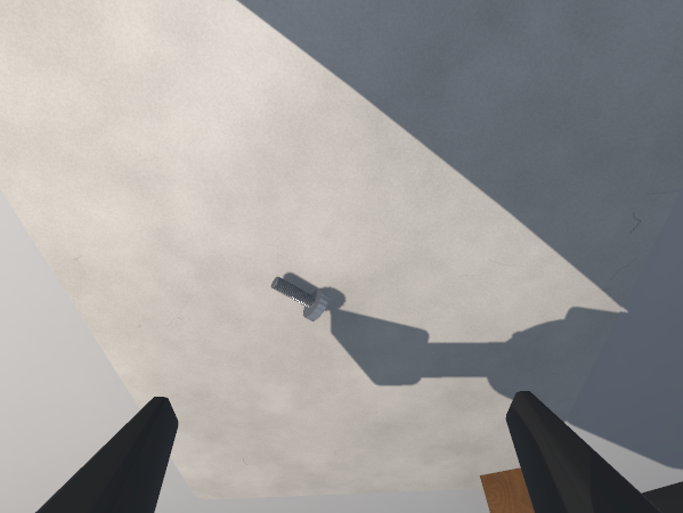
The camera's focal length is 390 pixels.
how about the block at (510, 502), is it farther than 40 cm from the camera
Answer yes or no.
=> no
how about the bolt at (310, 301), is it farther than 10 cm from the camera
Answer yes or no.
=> yes
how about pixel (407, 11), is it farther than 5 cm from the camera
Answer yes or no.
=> yes
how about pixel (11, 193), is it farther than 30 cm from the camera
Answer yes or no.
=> no
